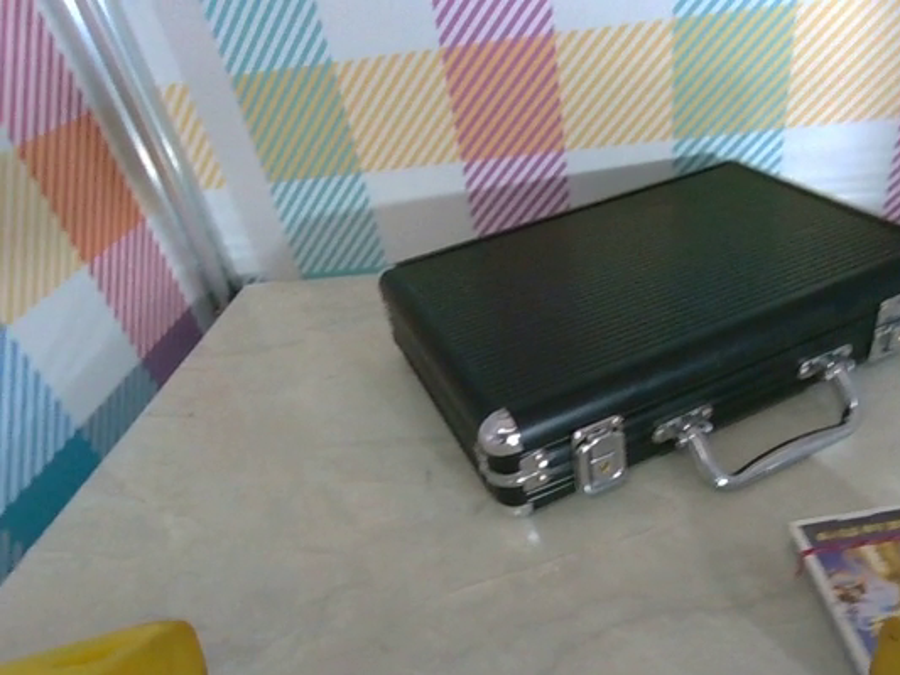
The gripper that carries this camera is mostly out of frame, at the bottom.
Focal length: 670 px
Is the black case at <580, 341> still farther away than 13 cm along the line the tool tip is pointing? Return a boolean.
True
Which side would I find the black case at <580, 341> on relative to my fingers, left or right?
Right.
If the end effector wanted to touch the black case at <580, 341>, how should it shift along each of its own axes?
Right 2.5 cm, down 4.9 cm, forward 25.8 cm.
